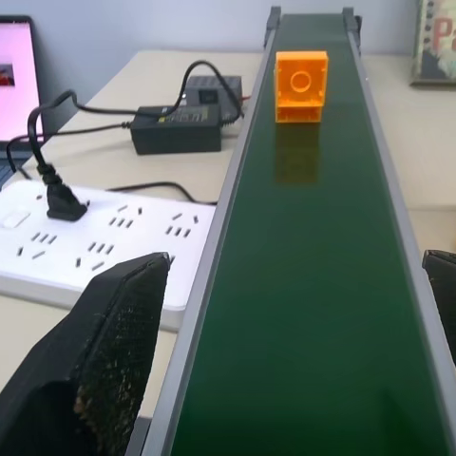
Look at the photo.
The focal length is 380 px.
<question>Can I get the width of the block? Reply in plain English.</question>
<answer>Around 3.3 cm, I'd say.</answer>
<question>How long is the block, as best you can tell? Reply in plain English.</question>
<answer>Probably 4.7 cm.</answer>
<question>Could you estimate how far the block is from the camera? Reply in plain English.</question>
<answer>Somewhere near 23.7 cm.</answer>
